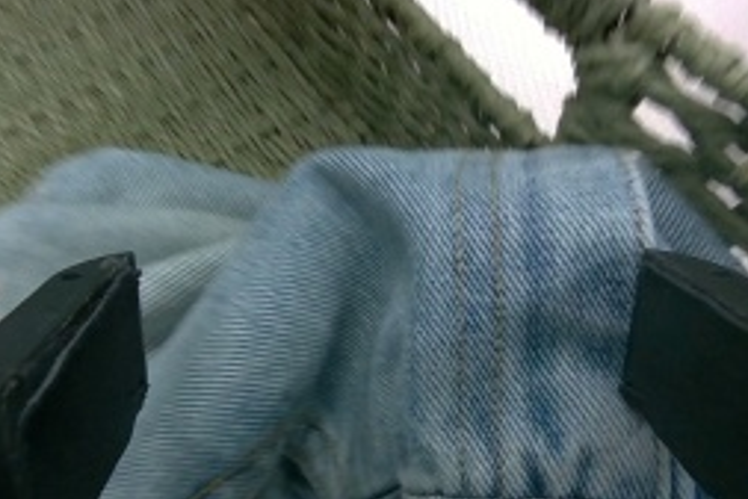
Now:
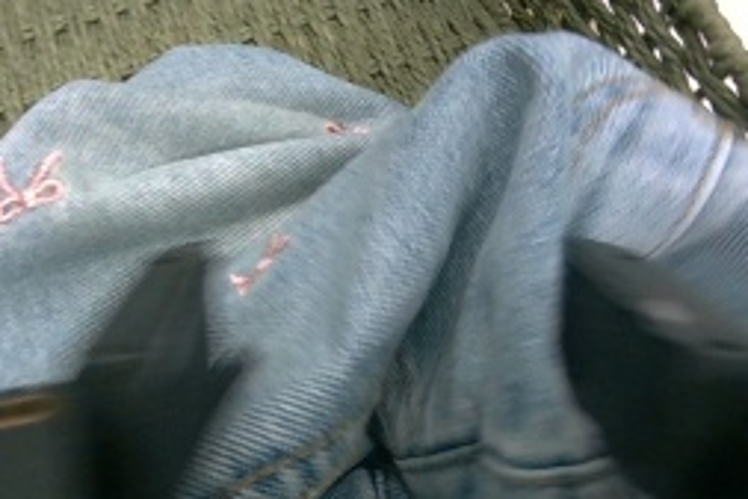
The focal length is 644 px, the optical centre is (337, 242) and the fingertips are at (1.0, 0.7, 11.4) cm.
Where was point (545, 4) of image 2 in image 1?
[303, 20]
